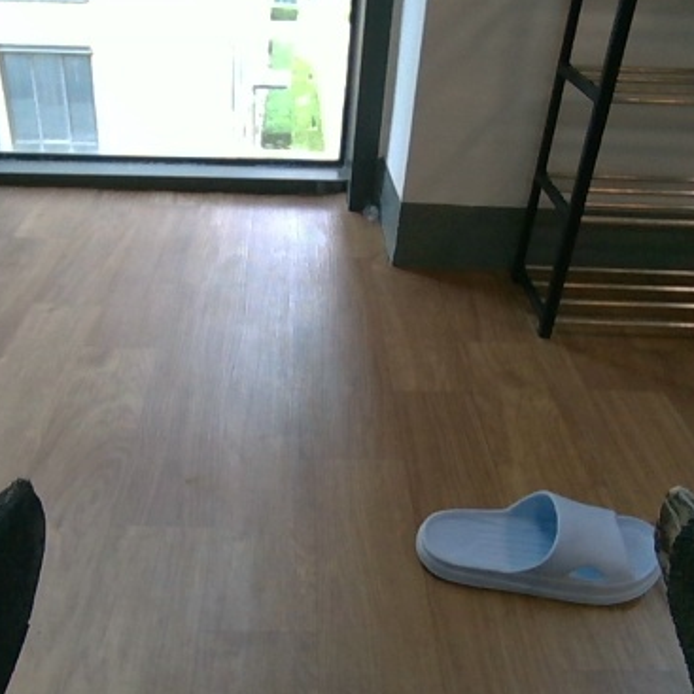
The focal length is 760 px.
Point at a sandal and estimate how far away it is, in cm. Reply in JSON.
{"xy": [539, 547], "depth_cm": 74.2}
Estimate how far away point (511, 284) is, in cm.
126.5
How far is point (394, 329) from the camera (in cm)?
113.2
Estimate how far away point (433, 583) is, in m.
0.725
